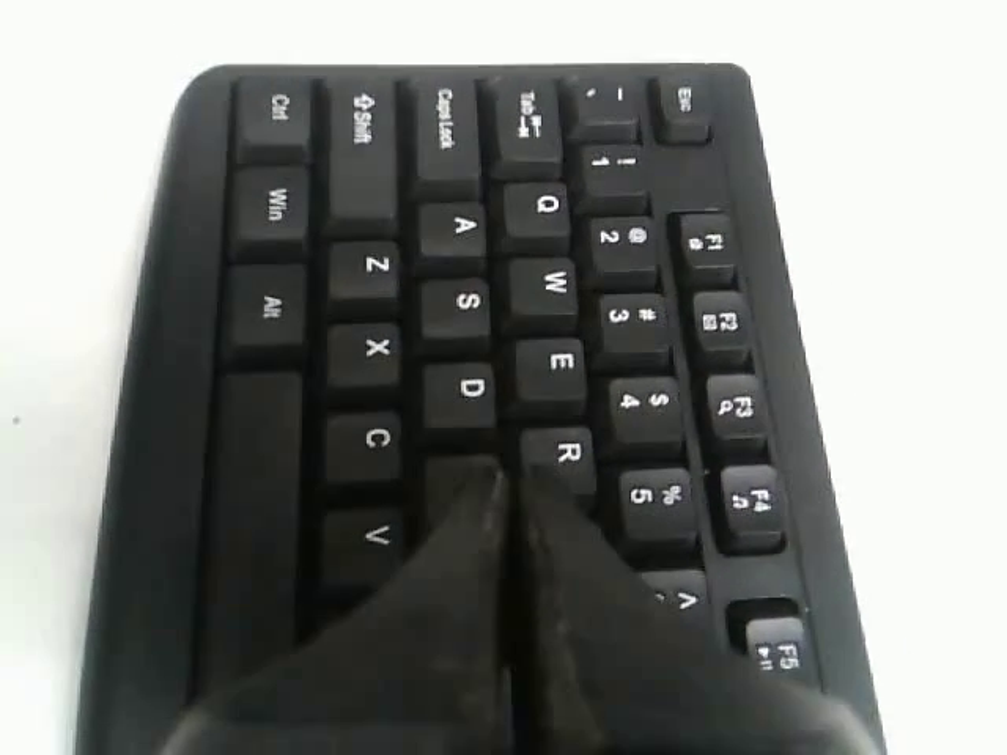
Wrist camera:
Query: Relative to the camera, where is the key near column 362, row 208? Axes are x right, y down, z forward; units are metres.
Result: (-0.030, -0.030, 0.169)
